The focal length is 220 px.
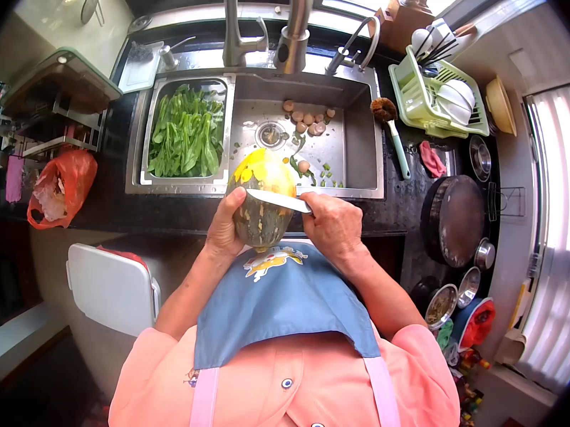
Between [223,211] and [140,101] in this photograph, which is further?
[140,101]

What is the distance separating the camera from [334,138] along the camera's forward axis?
80.7 cm

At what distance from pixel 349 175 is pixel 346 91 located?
1.042ft

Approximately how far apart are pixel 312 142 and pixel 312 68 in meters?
0.29

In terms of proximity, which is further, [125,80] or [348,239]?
[125,80]

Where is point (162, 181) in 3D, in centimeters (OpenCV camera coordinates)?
(-33.4, -8.5, 52.5)

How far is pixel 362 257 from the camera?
0.33 m

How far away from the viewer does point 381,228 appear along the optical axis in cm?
60.6

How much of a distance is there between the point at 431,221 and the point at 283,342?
0.66m

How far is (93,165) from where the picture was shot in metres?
0.43

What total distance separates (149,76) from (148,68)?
34 mm

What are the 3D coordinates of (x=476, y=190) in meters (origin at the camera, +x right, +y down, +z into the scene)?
(0.786, -0.086, 0.638)

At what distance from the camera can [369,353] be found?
193 mm

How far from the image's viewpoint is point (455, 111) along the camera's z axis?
52.9cm

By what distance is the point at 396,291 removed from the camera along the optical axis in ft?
1.09

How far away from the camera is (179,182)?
525mm

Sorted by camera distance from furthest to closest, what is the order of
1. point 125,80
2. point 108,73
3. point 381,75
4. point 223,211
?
1. point 381,75
2. point 125,80
3. point 108,73
4. point 223,211

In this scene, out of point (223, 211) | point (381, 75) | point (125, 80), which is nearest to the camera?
point (223, 211)

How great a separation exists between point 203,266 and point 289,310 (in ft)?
0.64

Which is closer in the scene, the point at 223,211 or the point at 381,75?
the point at 223,211

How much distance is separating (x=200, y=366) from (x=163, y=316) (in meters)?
0.21

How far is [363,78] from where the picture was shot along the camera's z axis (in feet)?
1.94

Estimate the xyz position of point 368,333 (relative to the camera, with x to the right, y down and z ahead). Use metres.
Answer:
(0.103, 0.148, 0.226)
